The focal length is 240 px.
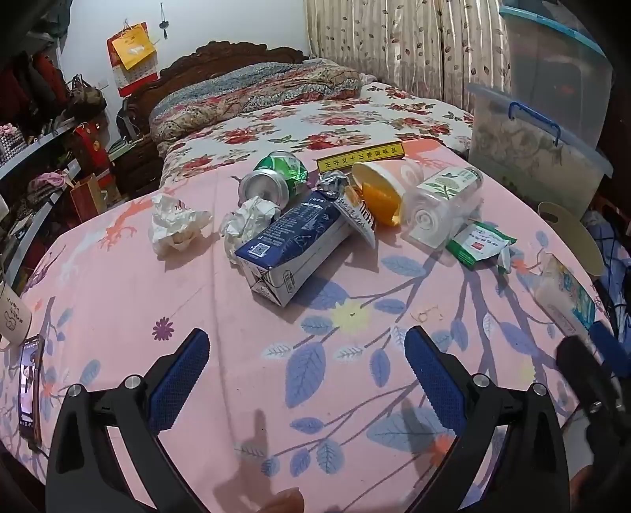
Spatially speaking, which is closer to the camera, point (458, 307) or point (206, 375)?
point (206, 375)

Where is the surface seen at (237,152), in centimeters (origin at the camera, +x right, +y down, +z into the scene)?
(-23.6, -37.0, 71.2)

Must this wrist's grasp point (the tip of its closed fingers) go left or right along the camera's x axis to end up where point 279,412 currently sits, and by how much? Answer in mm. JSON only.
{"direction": "left", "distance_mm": 21}

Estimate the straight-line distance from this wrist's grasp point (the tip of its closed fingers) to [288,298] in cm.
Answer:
7.4

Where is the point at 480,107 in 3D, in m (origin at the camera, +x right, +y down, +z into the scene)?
(0.482, -0.446, 0.441)

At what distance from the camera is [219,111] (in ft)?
3.62

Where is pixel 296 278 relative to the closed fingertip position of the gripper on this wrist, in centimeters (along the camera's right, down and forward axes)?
(-1.0, -2.4, 6.9)

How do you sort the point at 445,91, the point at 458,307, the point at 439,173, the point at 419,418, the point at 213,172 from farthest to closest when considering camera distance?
the point at 445,91
the point at 213,172
the point at 439,173
the point at 458,307
the point at 419,418

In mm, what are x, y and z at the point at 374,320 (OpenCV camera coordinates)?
(55, 47, 198)

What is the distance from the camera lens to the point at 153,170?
1469 mm

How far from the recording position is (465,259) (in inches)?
8.88

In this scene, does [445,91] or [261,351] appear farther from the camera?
[445,91]

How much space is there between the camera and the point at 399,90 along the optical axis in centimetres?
126.3

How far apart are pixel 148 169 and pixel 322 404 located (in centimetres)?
196.7

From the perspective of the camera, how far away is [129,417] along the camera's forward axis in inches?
1.76

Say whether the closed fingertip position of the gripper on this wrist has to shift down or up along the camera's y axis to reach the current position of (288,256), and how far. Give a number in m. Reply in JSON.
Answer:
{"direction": "up", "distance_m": 0.041}

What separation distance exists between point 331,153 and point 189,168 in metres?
0.48

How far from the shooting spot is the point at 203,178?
444mm

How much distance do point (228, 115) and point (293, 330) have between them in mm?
1365

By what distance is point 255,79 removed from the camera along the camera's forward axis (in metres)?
1.50

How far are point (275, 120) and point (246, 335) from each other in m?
1.08

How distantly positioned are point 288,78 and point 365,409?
193.8 centimetres

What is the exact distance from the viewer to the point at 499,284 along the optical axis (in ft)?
0.68

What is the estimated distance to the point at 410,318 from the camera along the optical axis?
19.5 cm

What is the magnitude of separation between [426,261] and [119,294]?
36.8cm

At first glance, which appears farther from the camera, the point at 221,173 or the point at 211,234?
the point at 221,173

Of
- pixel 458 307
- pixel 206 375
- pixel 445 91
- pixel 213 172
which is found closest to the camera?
pixel 206 375
